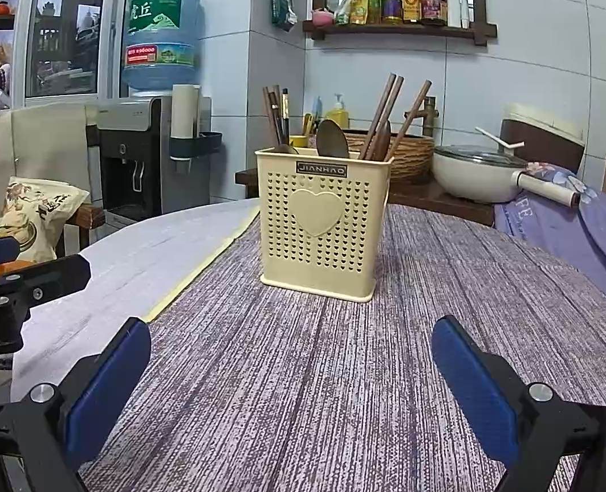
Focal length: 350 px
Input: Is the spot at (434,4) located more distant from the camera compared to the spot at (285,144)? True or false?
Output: True.
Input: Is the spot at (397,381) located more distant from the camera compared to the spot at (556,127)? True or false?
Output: False.
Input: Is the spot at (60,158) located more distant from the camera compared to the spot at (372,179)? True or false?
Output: True.
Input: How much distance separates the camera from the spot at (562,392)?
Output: Close to 22.1cm.
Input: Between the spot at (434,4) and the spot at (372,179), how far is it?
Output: Somewhere around 105.1cm.
